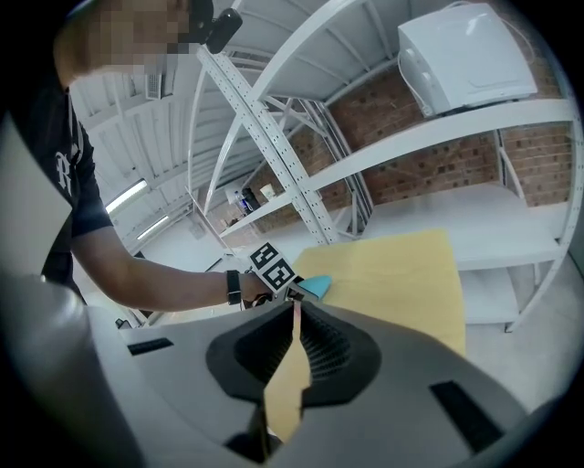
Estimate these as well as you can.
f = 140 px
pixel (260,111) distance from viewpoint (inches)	16
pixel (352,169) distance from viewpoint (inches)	15
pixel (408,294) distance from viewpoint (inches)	9
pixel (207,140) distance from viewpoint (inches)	40
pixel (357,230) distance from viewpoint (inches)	36
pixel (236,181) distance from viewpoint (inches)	55
